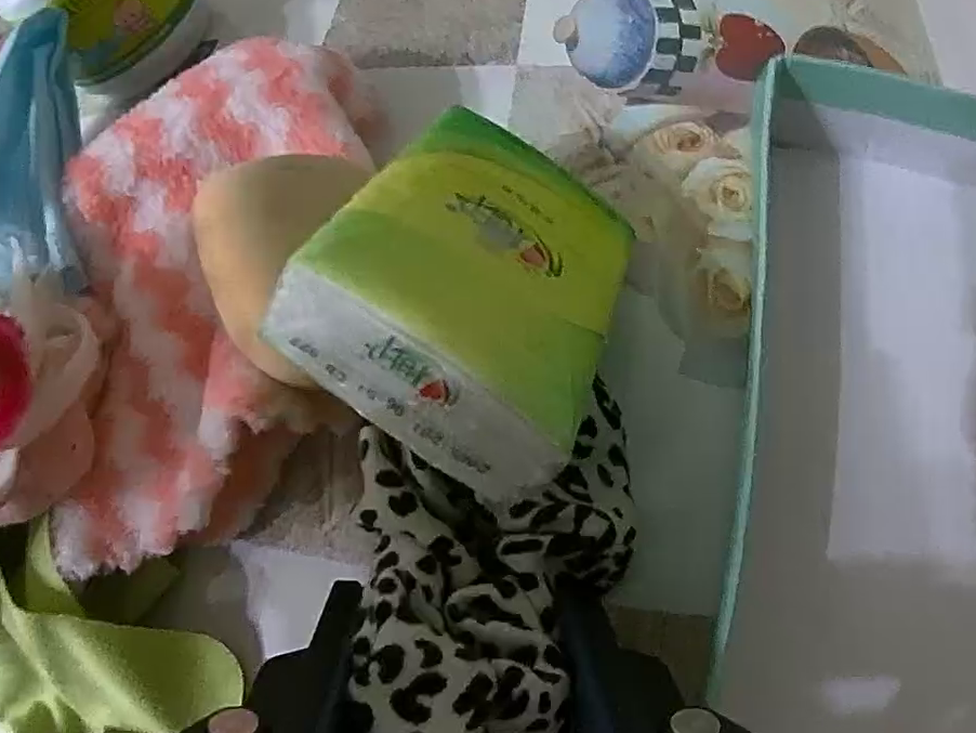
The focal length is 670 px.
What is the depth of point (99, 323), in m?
0.144
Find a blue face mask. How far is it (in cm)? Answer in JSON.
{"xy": [22, 138], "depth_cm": 13.2}
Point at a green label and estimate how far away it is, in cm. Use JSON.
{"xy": [129, 4], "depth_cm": 15.9}
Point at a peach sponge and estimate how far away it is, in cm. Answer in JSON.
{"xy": [236, 236], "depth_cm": 10.8}
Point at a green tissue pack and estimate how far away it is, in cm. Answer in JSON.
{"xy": [454, 289], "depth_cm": 9.1}
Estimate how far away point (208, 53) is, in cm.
19.3
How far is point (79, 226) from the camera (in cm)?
13.9
